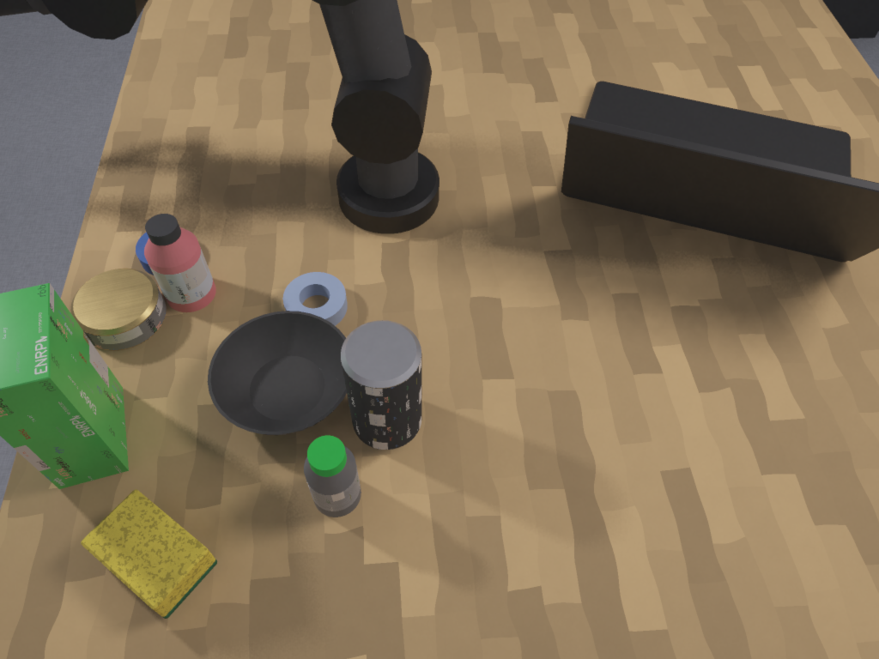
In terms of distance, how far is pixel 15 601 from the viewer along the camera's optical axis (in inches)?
22.41

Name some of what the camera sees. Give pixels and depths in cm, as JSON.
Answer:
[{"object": "sponge", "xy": [150, 553], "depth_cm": 55.9}]

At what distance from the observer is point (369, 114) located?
0.679 metres

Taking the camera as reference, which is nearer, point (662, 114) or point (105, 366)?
point (105, 366)

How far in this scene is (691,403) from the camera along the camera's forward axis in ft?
2.252

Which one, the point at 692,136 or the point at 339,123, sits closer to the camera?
the point at 339,123

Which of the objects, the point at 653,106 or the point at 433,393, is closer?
the point at 433,393

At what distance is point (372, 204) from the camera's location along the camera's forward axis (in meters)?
0.785

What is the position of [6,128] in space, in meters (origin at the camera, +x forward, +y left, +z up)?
(2.198, 1.358, 0.631)

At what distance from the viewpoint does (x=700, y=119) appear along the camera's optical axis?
0.916 m

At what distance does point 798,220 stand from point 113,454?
689 mm

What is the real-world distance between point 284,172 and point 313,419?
1.170 feet

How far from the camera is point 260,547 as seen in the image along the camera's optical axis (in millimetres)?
598

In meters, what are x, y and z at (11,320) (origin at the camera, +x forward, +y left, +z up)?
(0.528, 0.322, 0.007)

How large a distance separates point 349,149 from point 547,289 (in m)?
0.257

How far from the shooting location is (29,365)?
0.506m

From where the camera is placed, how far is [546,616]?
57.0 cm

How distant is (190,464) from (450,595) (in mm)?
263
